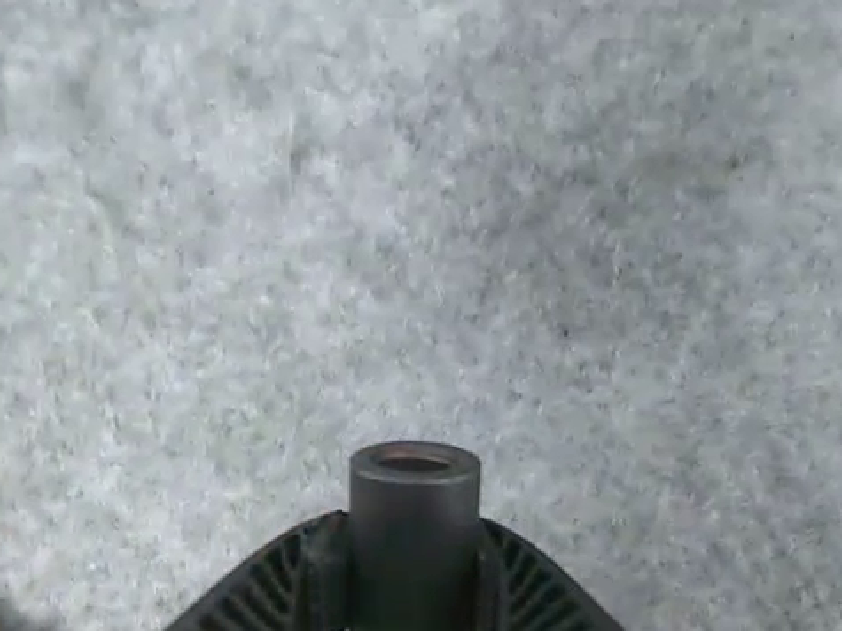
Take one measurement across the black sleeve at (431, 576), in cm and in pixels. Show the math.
Real size ≈ 1.9 cm
Edges: (353, 576), (479, 576)
Size in pixels = 479 - 353 = 126 px
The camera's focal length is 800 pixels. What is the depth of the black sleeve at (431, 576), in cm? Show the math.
Distance from the camera = focal length × real size / size in pixels = 800 × 1.9 / 126 = 12.1 cm
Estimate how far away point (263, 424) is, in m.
0.214
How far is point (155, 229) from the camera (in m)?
0.214
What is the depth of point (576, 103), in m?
0.198
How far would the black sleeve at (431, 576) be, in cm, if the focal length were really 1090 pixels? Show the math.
Distance from the camera = focal length × real size / size in pixels = 1090 × 1.9 / 126 = 16.4 cm
